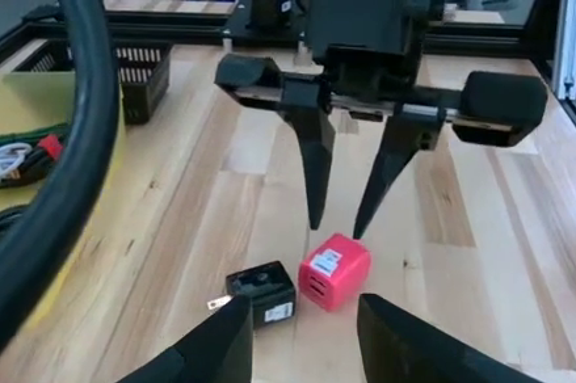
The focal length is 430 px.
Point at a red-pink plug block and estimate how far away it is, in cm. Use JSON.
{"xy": [332, 273], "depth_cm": 27.6}
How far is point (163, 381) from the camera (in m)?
0.063
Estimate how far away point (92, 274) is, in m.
0.318
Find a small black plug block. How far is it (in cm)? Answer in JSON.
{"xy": [264, 291], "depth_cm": 26.7}
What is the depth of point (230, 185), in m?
0.392
